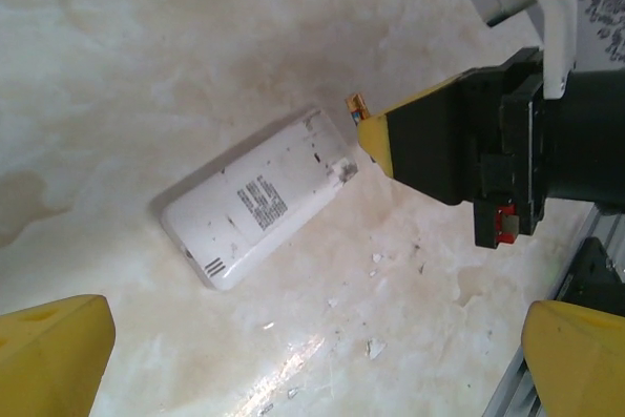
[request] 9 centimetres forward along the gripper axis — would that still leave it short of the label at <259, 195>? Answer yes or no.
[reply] Yes
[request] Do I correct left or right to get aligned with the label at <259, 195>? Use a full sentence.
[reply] To grasp the label at <259, 195>, the jaws have to slide left.
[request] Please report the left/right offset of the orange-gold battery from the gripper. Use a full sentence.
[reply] The arm's lateral step to align the jaws with the orange-gold battery is 2.3 centimetres right.
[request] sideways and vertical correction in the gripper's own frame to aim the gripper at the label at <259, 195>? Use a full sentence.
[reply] To line the gripper up with the label at <259, 195> in its own frame, it should move 3.2 centimetres left and 4.2 centimetres down.
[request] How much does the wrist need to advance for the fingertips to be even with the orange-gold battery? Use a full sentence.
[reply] Along the tool axis, the orange-gold battery sits beyond the tool tip by 17.3 centimetres.
